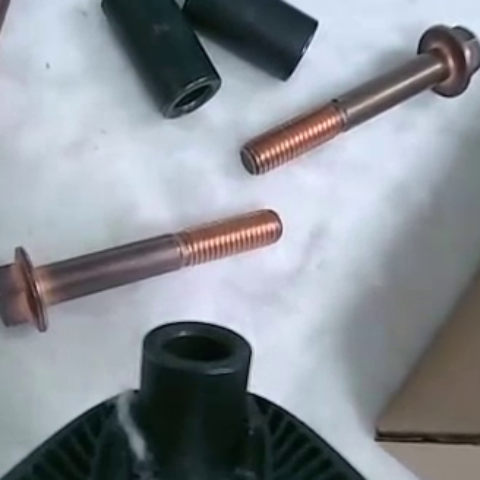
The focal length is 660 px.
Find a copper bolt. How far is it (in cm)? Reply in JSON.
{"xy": [450, 56], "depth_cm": 18.6}
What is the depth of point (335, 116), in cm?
18.0
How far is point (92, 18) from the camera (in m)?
0.181
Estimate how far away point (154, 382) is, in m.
0.113
